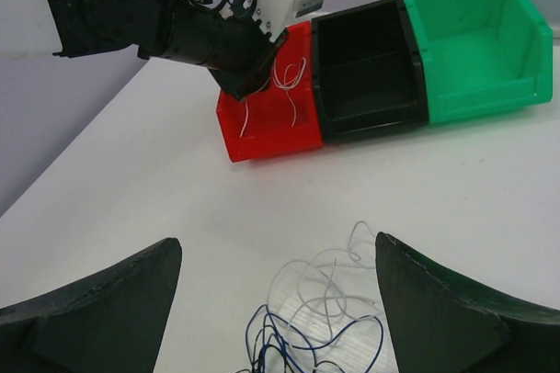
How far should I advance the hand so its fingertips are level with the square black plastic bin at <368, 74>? 14.8 in
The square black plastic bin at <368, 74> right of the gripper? yes
